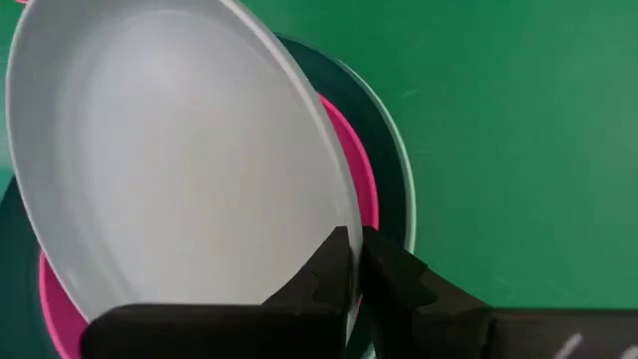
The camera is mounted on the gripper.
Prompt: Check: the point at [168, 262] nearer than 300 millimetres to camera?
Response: yes

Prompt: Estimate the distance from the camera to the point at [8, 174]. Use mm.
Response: 281 millimetres

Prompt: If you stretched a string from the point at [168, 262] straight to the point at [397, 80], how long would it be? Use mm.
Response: 182 millimetres

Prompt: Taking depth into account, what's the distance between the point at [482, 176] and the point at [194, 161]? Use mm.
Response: 160 millimetres

